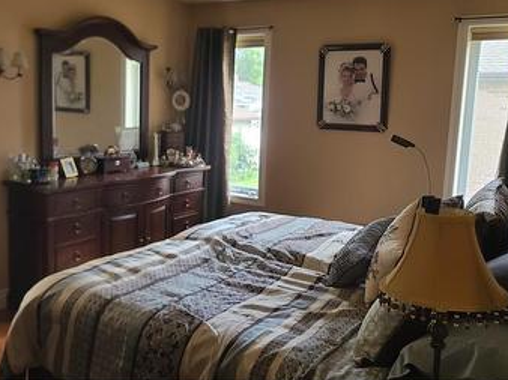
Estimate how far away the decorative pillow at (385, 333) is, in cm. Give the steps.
Edge pixels: (389, 305), (358, 366)
Actual size ≈ 18.3 cm
Size in pixels = sqrt((389 - 358)^2 + (366 - 305)^2) = 68 px
Focal length ≈ 500 px
Distance = focal length * actual size / size in pixels = 500 * 18.3 / 68 = 134.6 cm
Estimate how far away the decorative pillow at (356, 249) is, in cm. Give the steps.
Edge pixels: (376, 219), (343, 288)
Actual size ≈ 28.6 cm
Size in pixels = sqrt((376 - 343)^2 + (288 - 219)^2) = 76 px
Distance = focal length * actual size / size in pixels = 500 * 28.6 / 76 = 188.2 cm
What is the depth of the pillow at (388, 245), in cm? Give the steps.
Edge pixels: (411, 202), (367, 304)
Actual size ≈ 37.4 cm
Size in pixels = sqrt((411 - 367)^2 + (304 - 202)^2) = 111 px
Distance = focal length * actual size / size in pixels = 500 * 37.4 / 111 = 168.5 cm
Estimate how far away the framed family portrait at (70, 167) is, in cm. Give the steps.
Edge pixels: (65, 156), (73, 178)
Actual size ≈ 14.4 cm
Size in pixels = sqrt((73 - 65)^2 + (178 - 156)^2) = 23 px
Distance = focal length * actual size / size in pixels = 500 * 14.4 / 23 = 313.0 cm
